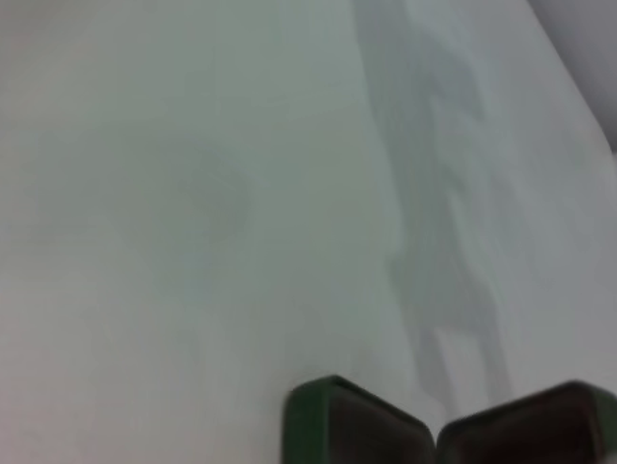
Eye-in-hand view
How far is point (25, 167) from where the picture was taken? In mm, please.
169 millimetres
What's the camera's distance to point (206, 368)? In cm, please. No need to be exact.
20 centimetres
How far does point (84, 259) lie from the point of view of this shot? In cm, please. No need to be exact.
18 centimetres
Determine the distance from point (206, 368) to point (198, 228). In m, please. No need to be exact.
0.04 metres
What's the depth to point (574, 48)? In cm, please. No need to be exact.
60 centimetres
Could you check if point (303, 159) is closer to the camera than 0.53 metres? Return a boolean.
true
